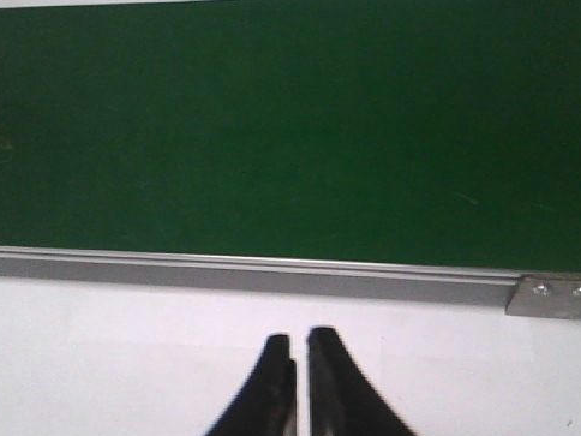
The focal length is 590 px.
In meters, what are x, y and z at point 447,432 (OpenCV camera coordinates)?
(0.079, 0.109, 0.301)

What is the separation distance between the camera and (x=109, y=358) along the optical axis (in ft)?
1.15

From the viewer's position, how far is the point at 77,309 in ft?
1.20

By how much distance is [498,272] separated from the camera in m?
0.26

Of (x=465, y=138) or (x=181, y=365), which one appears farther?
(x=181, y=365)

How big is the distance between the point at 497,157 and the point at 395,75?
0.07 metres

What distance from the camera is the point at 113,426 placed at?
33.6 cm

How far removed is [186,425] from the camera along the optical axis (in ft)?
1.08

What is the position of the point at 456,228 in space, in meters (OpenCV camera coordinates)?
(0.074, 0.005, 0.264)

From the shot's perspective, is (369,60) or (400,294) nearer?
(369,60)

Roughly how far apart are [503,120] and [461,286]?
0.10 meters

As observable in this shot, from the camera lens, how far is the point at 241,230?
11.17 inches

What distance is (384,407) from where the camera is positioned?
85mm

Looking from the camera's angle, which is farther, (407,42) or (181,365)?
(181,365)

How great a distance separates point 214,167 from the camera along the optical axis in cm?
29.9

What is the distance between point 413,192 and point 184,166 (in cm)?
11.6

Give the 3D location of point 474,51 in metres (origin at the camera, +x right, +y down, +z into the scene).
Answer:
(0.091, -0.083, 0.294)

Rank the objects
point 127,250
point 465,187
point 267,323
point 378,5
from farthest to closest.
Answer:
point 267,323
point 378,5
point 127,250
point 465,187

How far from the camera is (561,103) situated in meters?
0.28

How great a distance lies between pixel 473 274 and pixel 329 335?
16.8 centimetres

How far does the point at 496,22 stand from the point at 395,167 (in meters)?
0.09

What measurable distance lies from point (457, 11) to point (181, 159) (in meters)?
0.16

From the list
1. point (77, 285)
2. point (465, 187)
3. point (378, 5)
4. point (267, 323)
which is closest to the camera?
point (465, 187)
